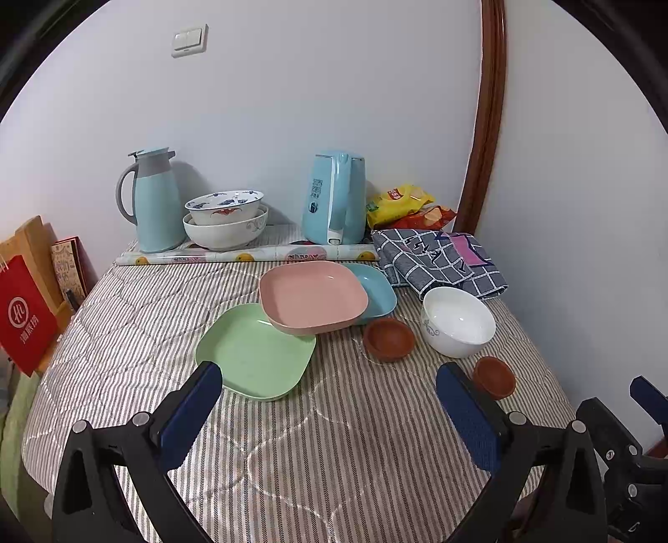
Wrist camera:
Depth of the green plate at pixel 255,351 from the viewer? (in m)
0.33 metres from the camera.
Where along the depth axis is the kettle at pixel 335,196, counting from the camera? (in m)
The depth is 0.44 metres.
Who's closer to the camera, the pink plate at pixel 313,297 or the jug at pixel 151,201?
Looks like the pink plate.
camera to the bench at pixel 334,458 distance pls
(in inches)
It's about 9 inches away.
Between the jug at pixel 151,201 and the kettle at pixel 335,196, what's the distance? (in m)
approx 0.40 metres
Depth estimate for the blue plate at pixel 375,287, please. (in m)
It's roughly 0.45 metres from the lens.
